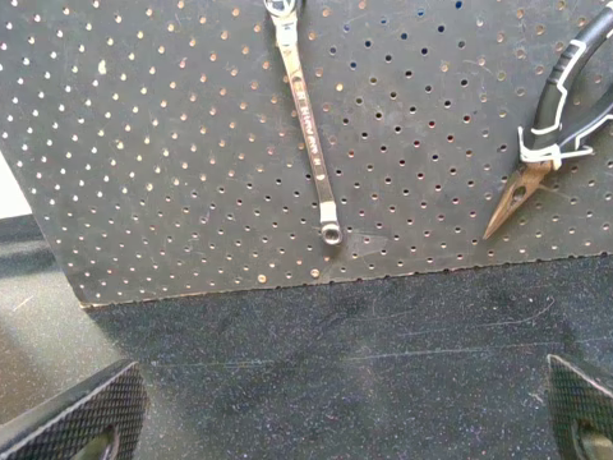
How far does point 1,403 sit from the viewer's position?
1.154 feet

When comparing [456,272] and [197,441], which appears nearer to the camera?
[197,441]

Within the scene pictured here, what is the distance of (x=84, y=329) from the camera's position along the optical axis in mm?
415

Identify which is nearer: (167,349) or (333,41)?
(333,41)

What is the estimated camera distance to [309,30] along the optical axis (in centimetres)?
29.8

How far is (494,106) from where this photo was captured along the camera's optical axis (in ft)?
0.97

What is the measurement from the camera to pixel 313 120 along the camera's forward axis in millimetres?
314

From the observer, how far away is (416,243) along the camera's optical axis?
1.154 feet

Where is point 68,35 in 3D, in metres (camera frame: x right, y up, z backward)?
(-0.182, 0.150, -0.330)

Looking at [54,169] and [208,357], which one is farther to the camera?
[54,169]

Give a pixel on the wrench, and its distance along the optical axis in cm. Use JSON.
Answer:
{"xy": [305, 122], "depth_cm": 31.4}

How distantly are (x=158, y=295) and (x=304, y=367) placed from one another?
0.19 metres

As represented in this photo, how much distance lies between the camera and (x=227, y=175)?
0.36 meters

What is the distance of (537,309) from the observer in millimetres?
294

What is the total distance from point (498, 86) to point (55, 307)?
0.48 metres

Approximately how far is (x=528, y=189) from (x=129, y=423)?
292 mm

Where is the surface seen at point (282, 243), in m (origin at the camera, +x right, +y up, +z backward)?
(-0.020, -0.012, -0.375)

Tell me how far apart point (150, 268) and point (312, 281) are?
16.0 cm
